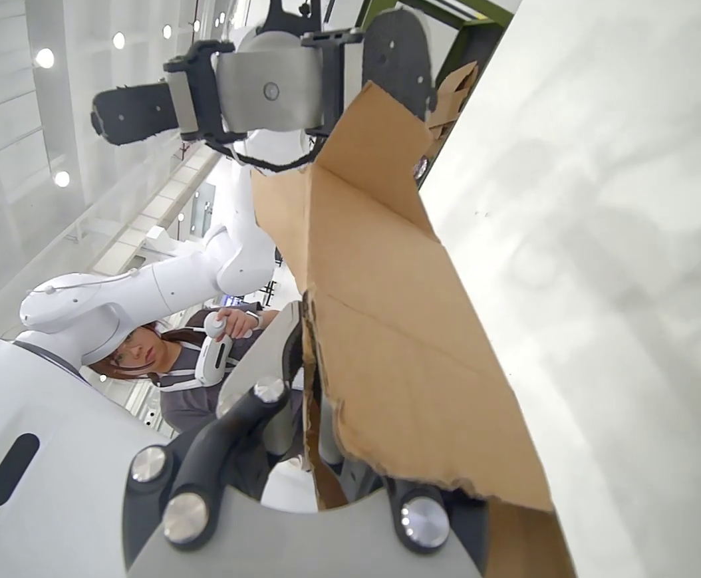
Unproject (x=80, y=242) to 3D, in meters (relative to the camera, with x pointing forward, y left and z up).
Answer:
(4.617, 4.410, 0.786)

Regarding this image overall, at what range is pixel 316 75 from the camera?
163mm

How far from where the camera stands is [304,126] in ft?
0.578

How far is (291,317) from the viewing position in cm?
10.9

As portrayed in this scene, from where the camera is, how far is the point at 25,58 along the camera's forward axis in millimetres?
3240

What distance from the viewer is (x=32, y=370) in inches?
12.24

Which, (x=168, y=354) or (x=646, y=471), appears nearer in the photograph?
(x=646, y=471)

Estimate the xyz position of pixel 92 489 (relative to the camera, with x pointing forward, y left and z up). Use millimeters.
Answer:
(290, 274, -213)

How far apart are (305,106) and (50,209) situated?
5999 millimetres

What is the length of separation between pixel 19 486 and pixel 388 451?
403 millimetres

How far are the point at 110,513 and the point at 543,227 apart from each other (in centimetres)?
53.8

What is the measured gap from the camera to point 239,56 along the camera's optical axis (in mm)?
153

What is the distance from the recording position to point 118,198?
522.3 centimetres

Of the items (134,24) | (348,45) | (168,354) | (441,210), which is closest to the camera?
(348,45)

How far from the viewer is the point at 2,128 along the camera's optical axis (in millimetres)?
3235

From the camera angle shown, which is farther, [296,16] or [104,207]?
[104,207]

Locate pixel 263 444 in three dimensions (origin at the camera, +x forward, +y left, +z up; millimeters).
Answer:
(77, 22, -39)

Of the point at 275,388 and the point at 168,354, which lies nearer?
the point at 275,388

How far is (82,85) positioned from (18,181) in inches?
63.51

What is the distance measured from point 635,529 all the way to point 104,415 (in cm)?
50.3

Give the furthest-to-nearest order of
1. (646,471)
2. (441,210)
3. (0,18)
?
(0,18) → (441,210) → (646,471)

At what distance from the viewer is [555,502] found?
0.239m

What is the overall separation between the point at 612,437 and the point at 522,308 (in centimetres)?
13.5
